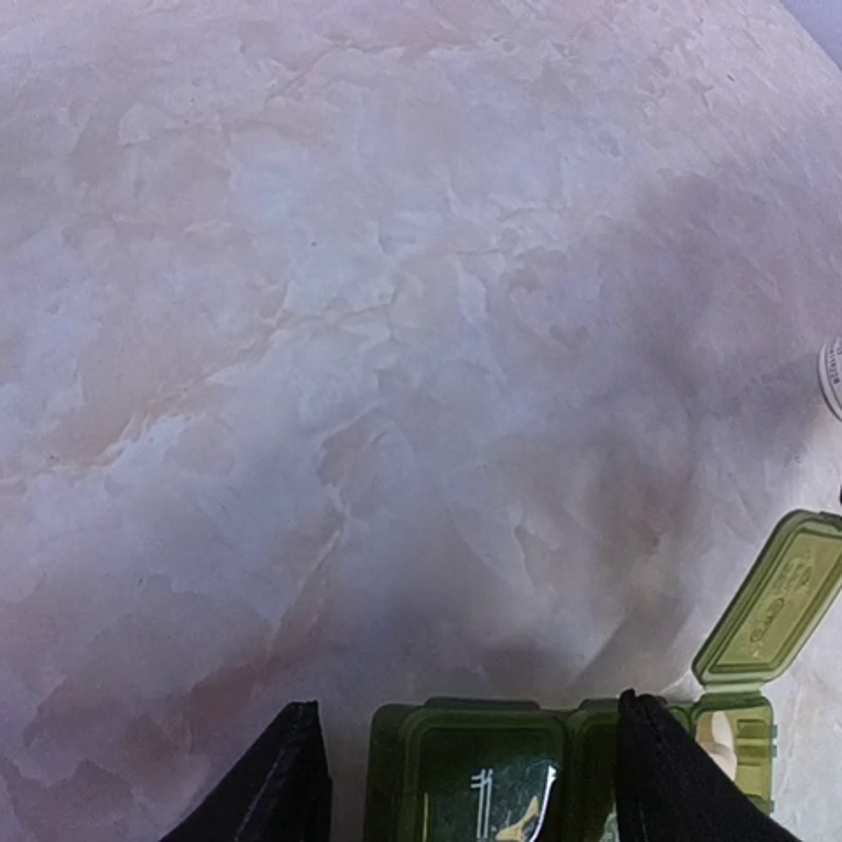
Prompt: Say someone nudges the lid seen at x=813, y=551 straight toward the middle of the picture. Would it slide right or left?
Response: left

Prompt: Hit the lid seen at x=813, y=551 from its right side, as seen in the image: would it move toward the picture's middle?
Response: yes

